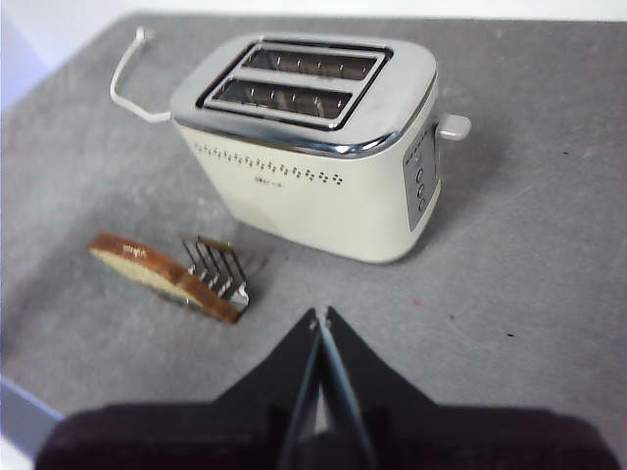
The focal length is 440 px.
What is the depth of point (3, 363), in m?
0.51
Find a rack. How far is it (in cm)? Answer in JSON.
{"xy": [217, 269], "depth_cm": 51.6}
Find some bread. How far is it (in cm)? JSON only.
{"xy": [156, 272], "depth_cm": 37.7}
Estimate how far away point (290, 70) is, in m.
0.46
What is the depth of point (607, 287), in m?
0.41
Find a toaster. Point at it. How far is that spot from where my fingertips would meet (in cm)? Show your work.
Where the fingertips would meet: pixel (324, 339), depth ~ 12.3 cm
Toaster: pixel (313, 156), depth ~ 35.8 cm
Ahead = object depth - fingertip depth = 35.8 - 12.3 = 23.5 cm
Right of the fingertips ~ -0.7 cm
Down from the fingertips ~ -9.3 cm
Straight-line distance = sqrt(ahead**2 + right**2 + down**2) = sqrt(23.5**2 + (-0.7)**2 + (-9.3)**2) = 25.3 cm
